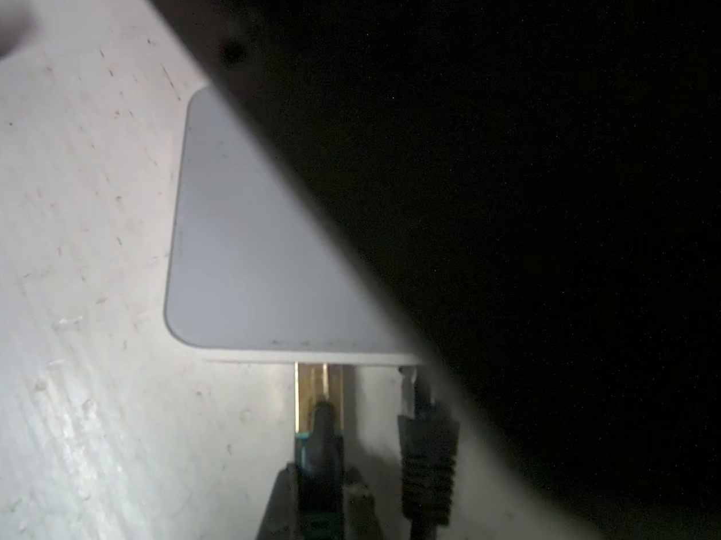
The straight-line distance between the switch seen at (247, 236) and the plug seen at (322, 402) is 0.044 m.
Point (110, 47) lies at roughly 0.116 m from the camera.
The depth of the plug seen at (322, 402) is 0.093 m.
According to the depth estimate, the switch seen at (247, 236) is 0.100 m from the camera.
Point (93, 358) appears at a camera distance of 0.096 m.
